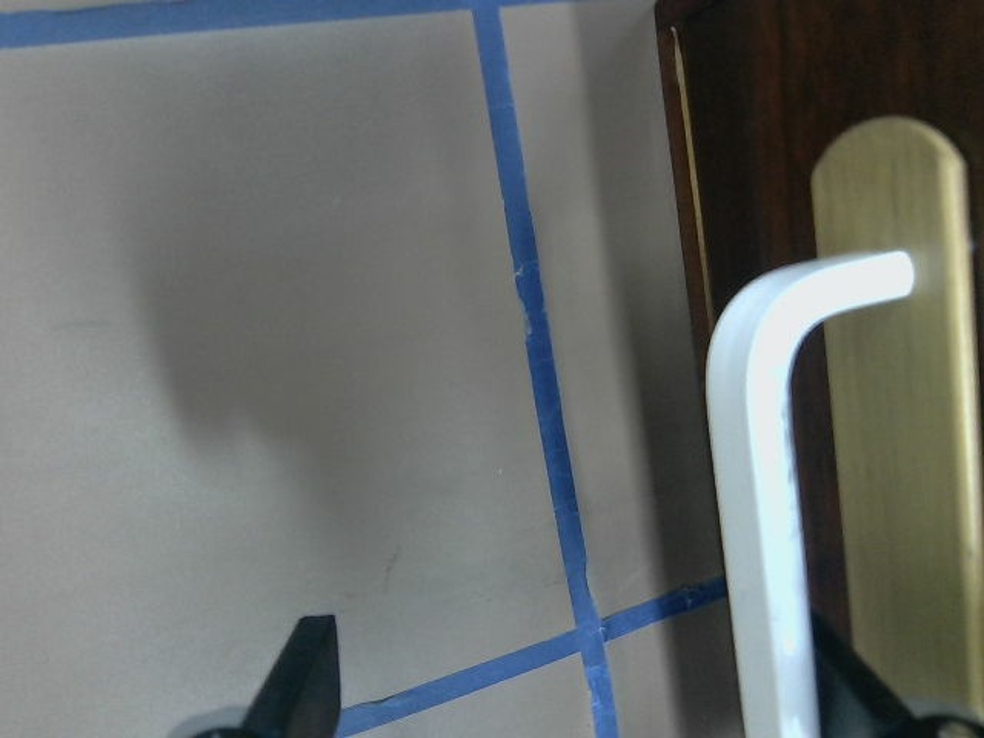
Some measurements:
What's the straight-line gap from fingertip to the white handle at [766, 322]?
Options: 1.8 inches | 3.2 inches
3.2 inches
